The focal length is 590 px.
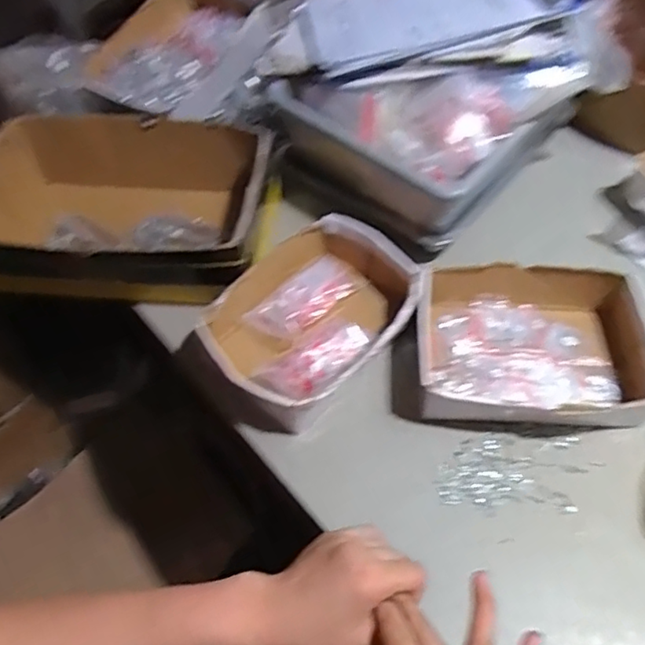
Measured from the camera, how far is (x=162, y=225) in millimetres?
794

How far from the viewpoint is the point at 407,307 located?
63.8cm

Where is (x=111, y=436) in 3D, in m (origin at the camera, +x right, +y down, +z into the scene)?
(-0.394, 0.215, 1.130)

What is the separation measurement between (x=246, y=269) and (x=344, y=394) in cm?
17.9

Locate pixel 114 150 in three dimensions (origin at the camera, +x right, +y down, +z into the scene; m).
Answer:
(-0.282, -0.234, 0.824)

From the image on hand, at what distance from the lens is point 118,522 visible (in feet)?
3.806

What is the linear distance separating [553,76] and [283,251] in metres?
0.369

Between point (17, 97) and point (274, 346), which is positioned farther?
point (17, 97)

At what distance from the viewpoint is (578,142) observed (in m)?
0.873

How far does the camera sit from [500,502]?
57.3 cm

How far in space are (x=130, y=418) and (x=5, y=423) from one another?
0.203 metres

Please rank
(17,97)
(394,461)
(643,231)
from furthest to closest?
(17,97)
(643,231)
(394,461)

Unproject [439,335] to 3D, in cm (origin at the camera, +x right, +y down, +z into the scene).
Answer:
(13.6, 1.5, 67.9)

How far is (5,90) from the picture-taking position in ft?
2.813

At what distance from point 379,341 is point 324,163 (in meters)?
0.295

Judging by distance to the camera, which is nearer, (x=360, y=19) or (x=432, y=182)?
(x=432, y=182)

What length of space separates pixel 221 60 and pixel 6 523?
34.48 inches

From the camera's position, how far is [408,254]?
0.759m

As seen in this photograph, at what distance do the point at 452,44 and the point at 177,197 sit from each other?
43.1 cm

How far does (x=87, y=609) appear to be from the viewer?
0.419m

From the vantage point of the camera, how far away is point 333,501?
0.587m

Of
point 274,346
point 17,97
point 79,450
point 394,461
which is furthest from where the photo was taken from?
point 79,450

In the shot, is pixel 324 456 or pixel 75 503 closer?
pixel 324 456
